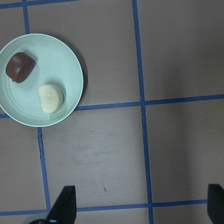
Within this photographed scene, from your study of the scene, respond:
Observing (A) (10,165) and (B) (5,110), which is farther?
(A) (10,165)

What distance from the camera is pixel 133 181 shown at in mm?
499

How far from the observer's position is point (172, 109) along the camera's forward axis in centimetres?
47.7

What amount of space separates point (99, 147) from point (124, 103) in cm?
11.7

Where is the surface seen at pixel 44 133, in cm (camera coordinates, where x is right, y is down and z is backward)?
(-15.5, 5.0, -50.8)

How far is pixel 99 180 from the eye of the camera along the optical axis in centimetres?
50.6

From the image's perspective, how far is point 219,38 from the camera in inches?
17.92

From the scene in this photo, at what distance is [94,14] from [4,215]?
0.516 meters

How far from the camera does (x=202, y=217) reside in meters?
0.491

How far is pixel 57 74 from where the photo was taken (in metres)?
0.492

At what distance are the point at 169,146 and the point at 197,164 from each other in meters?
0.076

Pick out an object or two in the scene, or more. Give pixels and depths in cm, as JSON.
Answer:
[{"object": "cream-white bun", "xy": [50, 98], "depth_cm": 45.8}, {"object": "reddish-brown bun", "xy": [19, 66], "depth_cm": 45.8}]

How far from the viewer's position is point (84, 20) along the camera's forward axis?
0.480 m

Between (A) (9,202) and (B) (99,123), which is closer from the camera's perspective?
(B) (99,123)

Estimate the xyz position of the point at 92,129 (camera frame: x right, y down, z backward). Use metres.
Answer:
(-0.044, 0.040, -0.498)

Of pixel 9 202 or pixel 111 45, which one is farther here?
pixel 9 202

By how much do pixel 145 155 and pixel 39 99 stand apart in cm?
26.3

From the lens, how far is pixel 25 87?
501mm
